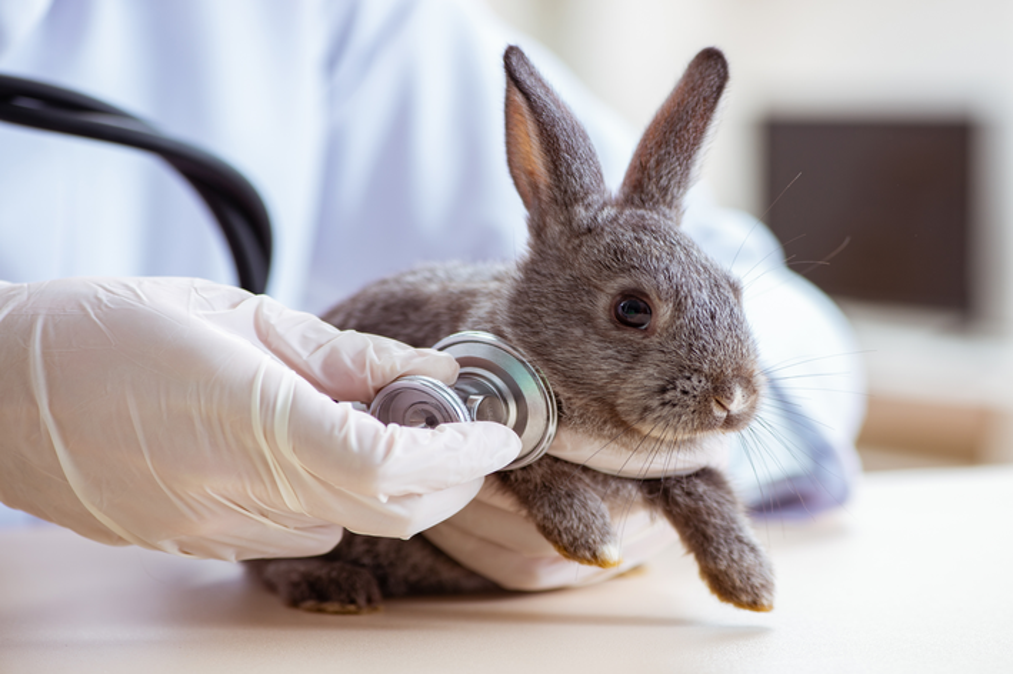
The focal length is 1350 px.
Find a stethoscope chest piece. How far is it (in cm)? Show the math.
Location: (477, 394)
Endpoints: (385, 387), (555, 401)
Apparent size = √((555 − 385)² + (401 − 387)²) = 171 px
Real size ≈ 5.3 cm
Distance from the camera = focal length × real size / apparent size = 1350 × 5.3 / 171 = 41.8 cm
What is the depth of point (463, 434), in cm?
40.2
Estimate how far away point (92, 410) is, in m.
0.407
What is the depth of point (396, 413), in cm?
41.8
